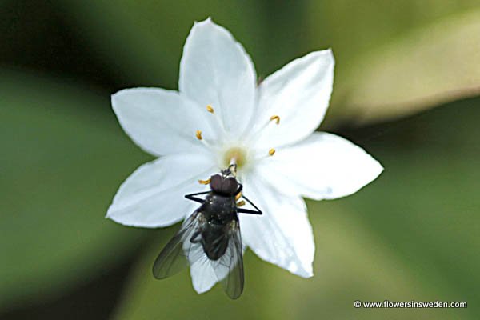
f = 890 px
Query: Can I get the width of the white flower? Answer in inches.
Result: 0.6 inches
